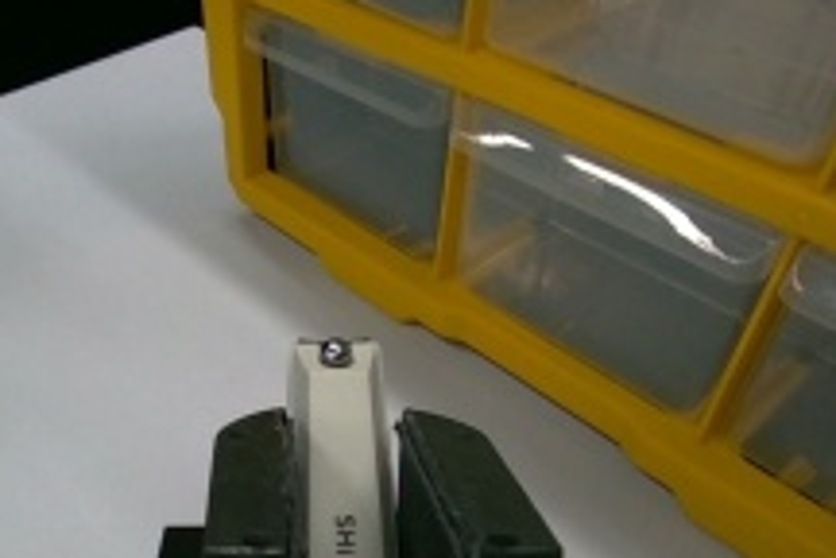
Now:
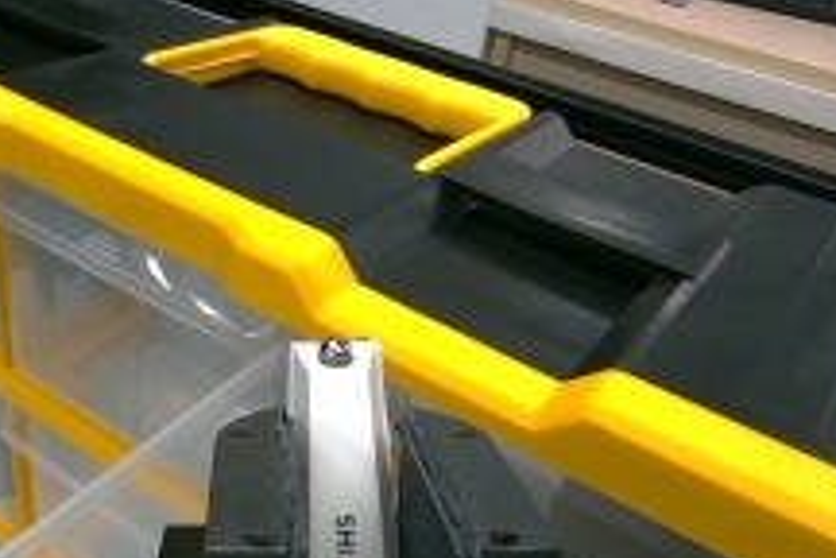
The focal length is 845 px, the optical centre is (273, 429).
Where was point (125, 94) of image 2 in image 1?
out of view
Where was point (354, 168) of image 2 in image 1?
out of view
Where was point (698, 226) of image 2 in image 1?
out of view
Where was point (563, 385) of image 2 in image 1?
out of view
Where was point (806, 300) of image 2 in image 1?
out of view
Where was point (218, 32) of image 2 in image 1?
out of view
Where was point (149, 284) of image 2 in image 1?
out of view
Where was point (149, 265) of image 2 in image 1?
out of view
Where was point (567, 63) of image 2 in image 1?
out of view
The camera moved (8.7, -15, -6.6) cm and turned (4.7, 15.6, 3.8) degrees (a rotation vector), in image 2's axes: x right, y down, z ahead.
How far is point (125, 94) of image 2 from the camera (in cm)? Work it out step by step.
Match in image 1: out of view, so can't triangulate
Depth by eye ≈ 24.5 cm
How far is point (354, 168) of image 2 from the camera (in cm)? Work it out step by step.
Match in image 1: out of view, so can't triangulate
Depth by eye ≈ 22.2 cm
